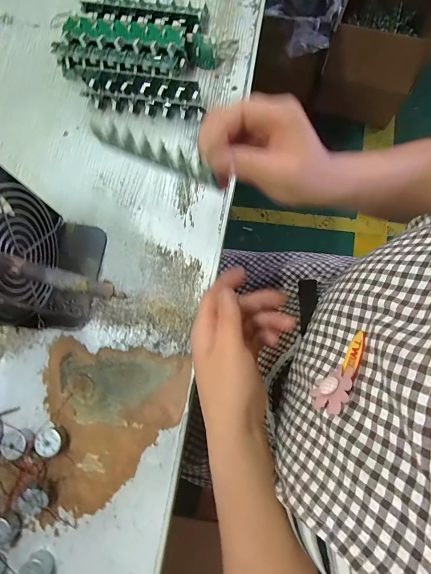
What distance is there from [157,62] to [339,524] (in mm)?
434

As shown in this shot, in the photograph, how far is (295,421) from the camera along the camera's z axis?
251 mm

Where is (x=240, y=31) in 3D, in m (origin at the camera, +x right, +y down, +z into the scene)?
(0.030, -0.309, 0.383)

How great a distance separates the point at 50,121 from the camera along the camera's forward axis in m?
0.367

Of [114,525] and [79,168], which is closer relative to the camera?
[114,525]

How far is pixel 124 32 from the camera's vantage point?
350 mm

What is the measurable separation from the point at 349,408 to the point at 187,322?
0.528 ft

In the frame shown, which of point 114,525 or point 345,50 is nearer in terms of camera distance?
point 114,525

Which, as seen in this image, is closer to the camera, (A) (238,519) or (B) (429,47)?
(A) (238,519)

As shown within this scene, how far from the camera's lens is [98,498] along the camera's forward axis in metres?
0.285

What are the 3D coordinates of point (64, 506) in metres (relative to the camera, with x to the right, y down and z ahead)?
(-0.135, 0.197, 0.283)

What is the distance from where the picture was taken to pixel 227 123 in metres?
0.232

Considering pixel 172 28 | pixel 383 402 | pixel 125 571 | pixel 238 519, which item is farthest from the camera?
pixel 172 28

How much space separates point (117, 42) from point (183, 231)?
0.699 ft

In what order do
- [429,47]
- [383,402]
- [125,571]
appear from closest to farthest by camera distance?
[383,402], [125,571], [429,47]

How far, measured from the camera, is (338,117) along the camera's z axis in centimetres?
112.7

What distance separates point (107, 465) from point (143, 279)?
6.94 inches

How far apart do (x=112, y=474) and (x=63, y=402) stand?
0.081 meters

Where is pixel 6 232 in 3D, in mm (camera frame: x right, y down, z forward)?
(-166, -43, 250)

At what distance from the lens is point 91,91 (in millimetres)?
350

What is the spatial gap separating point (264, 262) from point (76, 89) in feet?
1.195

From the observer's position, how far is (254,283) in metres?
0.526

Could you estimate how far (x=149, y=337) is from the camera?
312mm
